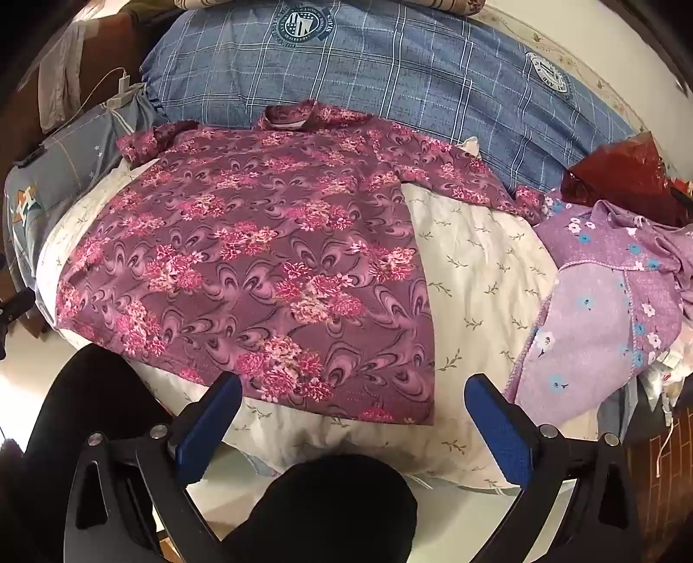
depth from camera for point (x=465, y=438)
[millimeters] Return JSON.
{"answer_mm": 190}
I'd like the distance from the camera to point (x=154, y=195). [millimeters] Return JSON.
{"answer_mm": 263}
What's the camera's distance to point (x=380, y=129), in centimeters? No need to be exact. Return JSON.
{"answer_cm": 45}
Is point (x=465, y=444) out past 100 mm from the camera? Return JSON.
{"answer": true}
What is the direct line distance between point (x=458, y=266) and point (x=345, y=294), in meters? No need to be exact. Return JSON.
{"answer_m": 0.14}
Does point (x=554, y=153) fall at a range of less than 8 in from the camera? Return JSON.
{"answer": false}
